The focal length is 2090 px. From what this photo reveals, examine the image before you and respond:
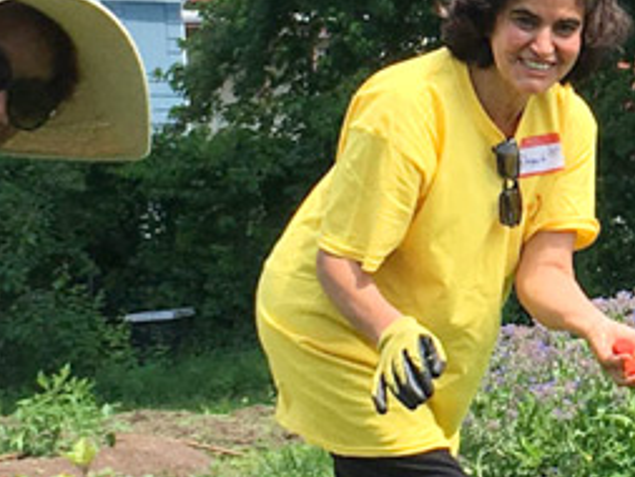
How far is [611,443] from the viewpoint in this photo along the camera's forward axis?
5.72 meters

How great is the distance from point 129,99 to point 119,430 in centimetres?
536

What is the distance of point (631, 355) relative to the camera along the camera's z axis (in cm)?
324

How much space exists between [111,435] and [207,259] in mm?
4797

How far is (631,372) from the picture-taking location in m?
3.17

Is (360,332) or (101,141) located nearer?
(101,141)

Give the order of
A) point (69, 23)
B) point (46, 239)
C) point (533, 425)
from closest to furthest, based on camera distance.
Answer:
point (69, 23)
point (533, 425)
point (46, 239)

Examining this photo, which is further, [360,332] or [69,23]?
[360,332]

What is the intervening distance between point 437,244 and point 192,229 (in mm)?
8436

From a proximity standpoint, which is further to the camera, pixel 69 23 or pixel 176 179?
pixel 176 179

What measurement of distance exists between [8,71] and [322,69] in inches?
391

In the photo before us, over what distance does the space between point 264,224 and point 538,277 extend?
8.35m

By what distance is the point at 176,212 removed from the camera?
12012 millimetres

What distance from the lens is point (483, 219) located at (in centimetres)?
360

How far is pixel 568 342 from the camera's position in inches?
247

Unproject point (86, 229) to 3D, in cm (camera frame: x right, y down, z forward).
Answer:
(-130, -5, 1181)

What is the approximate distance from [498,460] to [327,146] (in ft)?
20.1

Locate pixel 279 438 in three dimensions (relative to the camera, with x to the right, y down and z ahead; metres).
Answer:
(-0.14, 0.74, 7.81)

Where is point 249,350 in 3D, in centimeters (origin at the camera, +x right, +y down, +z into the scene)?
(-37, 62, 1159)

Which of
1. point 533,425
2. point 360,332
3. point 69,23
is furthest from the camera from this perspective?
point 533,425

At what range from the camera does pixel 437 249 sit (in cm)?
358

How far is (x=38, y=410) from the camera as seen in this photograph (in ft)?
24.0

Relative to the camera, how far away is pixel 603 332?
3328 mm
